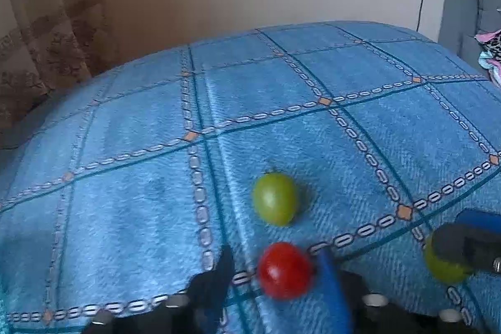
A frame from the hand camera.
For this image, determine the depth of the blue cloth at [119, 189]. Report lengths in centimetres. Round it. 17 cm
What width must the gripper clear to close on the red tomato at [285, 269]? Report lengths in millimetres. 26 mm
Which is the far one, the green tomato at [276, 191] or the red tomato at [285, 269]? the green tomato
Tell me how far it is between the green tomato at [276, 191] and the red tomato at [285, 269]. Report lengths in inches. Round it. 2 in
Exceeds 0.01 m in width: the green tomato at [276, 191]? yes
